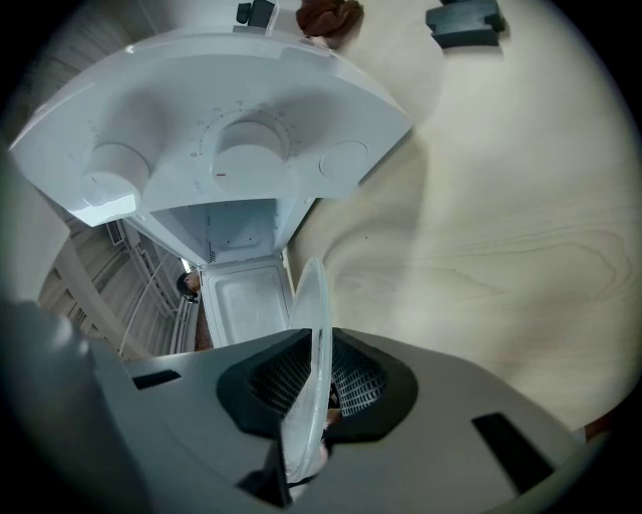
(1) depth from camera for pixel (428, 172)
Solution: 3.4 in.
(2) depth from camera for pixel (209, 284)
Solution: 14.0 in.
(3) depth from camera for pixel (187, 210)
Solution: 11.0 in.
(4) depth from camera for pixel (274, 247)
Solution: 15.2 in.
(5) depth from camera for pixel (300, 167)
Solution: 3.7 in.
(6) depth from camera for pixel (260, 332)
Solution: 15.2 in.
